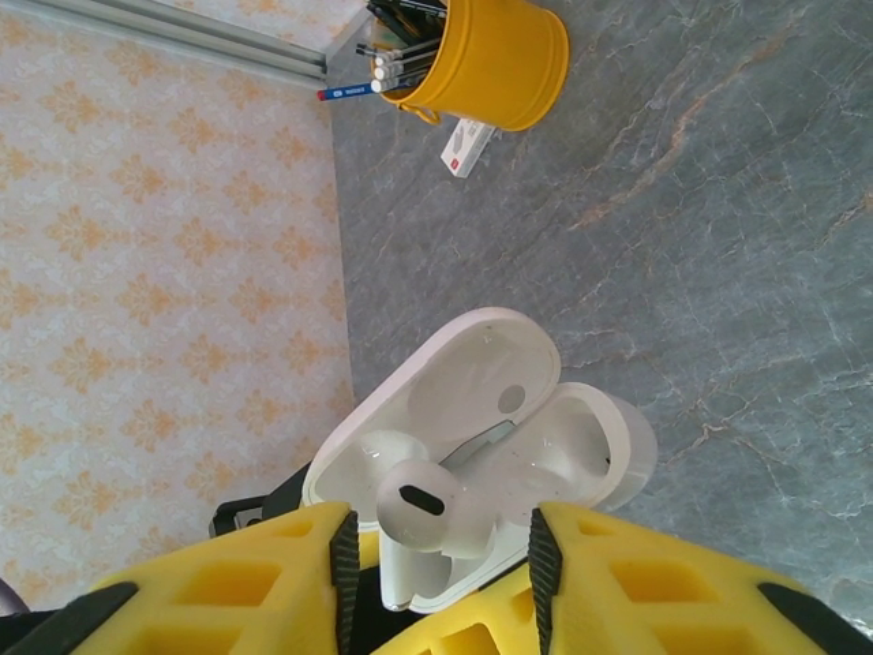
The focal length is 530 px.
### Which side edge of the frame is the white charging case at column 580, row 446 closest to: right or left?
right

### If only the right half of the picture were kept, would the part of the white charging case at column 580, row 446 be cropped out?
no

